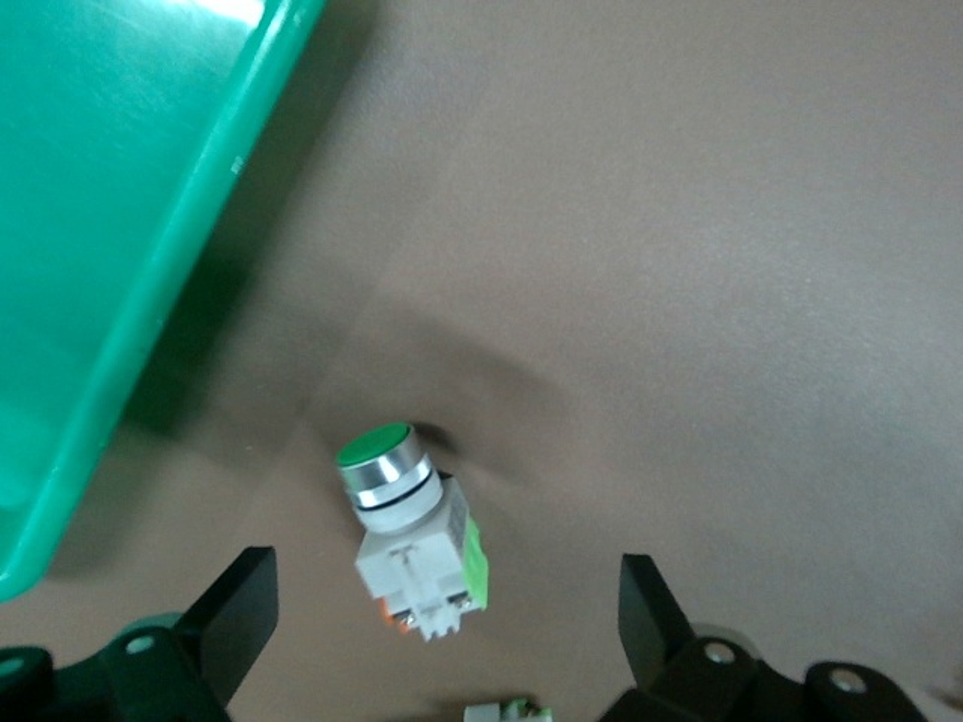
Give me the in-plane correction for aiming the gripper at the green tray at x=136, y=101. Left 8.9 cm, up 13.7 cm
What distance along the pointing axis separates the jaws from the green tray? About 1.2 cm
